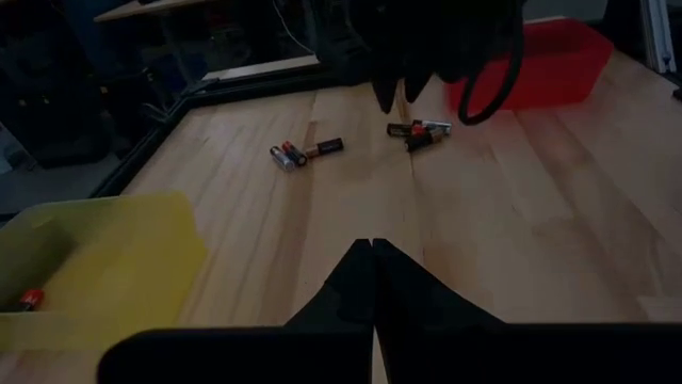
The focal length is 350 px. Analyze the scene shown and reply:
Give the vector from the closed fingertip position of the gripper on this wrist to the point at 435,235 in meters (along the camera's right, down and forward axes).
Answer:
(0.073, 0.017, 0.202)

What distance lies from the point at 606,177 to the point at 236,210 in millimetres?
381

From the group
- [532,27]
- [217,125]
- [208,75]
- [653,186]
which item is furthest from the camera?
[208,75]

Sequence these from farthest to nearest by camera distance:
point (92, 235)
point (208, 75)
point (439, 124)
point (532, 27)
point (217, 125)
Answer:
1. point (208, 75)
2. point (217, 125)
3. point (532, 27)
4. point (439, 124)
5. point (92, 235)

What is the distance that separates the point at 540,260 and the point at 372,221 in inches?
5.81

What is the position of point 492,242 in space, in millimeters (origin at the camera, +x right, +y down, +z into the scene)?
(128, 40, 294)

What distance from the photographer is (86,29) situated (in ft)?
8.291

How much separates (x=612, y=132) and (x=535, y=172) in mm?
112

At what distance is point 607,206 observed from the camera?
30.1 centimetres

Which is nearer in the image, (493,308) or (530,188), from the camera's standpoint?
(493,308)

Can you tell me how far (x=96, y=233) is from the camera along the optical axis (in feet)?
1.182

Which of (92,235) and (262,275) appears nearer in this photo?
(262,275)

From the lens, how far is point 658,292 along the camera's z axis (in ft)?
0.778

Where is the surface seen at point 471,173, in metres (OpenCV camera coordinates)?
(0.137, -0.023, 0.367)

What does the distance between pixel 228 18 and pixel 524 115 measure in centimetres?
355.6

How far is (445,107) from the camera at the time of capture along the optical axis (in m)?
0.483

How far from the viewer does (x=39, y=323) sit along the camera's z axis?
0.830ft

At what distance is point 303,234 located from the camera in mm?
343

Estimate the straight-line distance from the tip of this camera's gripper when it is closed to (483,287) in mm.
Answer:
190

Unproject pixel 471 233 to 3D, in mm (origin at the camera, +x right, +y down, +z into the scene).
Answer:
(114, 34, 306)

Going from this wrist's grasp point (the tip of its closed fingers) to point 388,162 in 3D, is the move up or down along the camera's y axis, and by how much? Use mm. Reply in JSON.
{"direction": "up", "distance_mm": 58}

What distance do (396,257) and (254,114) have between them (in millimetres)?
535

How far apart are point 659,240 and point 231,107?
59.9cm

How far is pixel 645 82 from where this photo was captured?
17.30 inches

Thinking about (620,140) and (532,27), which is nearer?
(620,140)

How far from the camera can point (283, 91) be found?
616 millimetres

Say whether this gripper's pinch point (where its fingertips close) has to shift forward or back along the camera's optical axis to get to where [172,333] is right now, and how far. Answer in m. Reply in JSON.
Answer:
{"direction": "back", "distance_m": 0.075}
